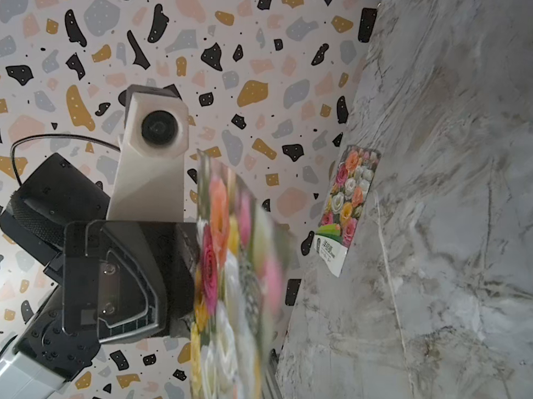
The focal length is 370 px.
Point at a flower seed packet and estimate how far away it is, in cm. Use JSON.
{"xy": [354, 175], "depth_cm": 55.2}
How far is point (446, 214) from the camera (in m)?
0.354
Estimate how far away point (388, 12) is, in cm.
56.2
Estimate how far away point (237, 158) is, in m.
0.703
